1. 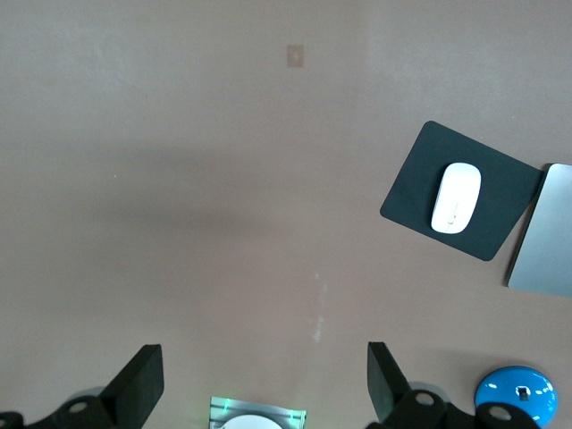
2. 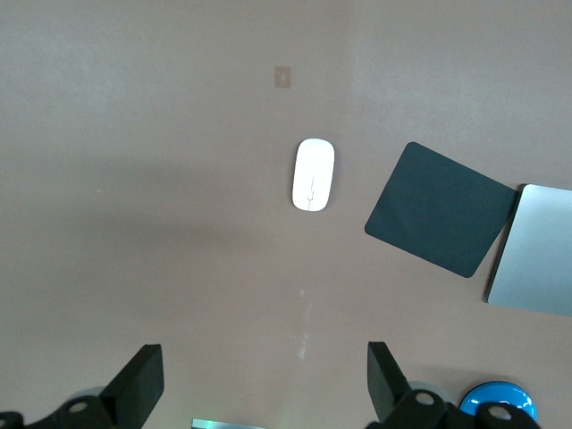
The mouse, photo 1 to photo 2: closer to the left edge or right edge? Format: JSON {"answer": "left edge"}
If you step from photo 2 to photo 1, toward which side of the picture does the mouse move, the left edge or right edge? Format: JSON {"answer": "right edge"}
